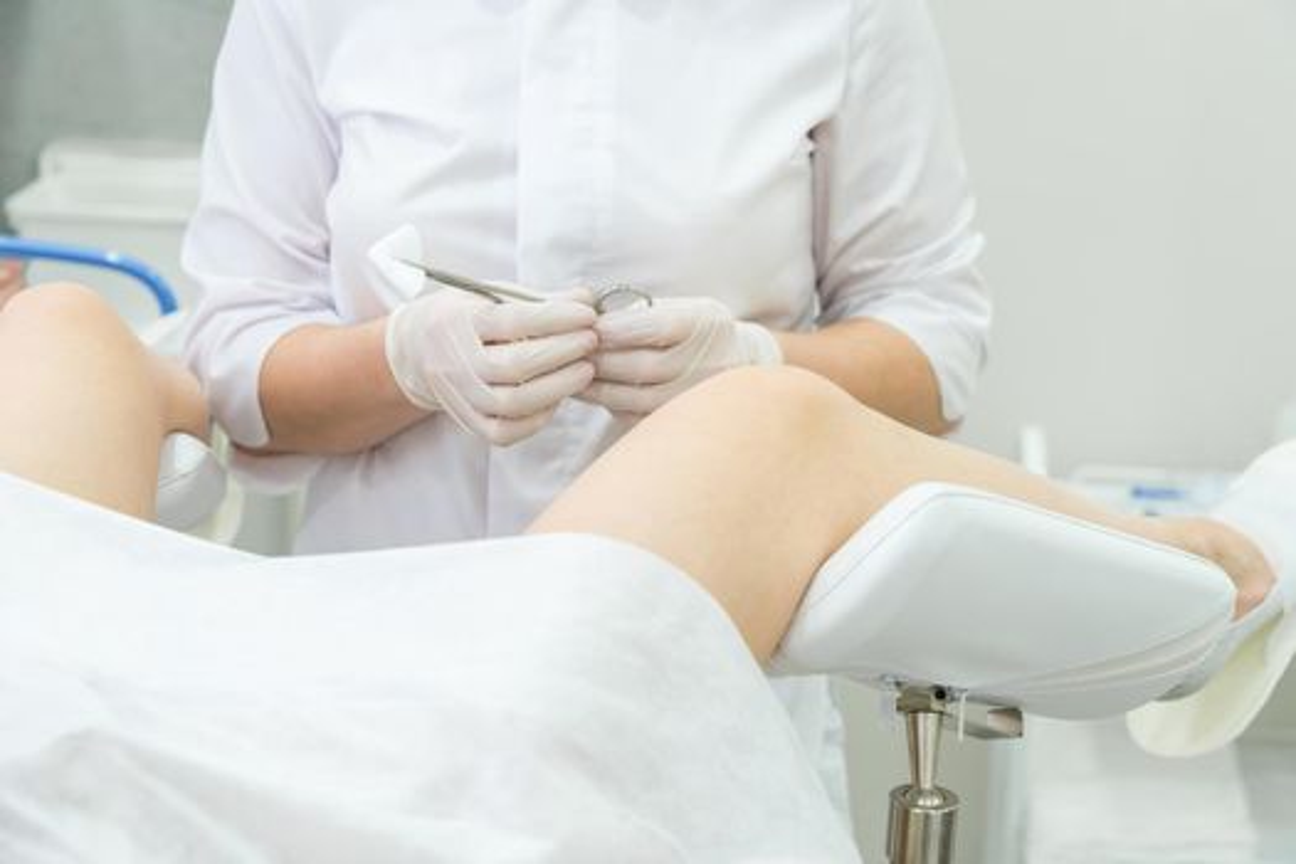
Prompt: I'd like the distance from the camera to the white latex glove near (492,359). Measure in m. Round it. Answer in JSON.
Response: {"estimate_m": 1.7}

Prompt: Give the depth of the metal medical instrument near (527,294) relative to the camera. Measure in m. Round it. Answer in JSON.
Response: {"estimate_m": 1.7}

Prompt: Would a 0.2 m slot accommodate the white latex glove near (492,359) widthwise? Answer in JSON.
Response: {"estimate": true}

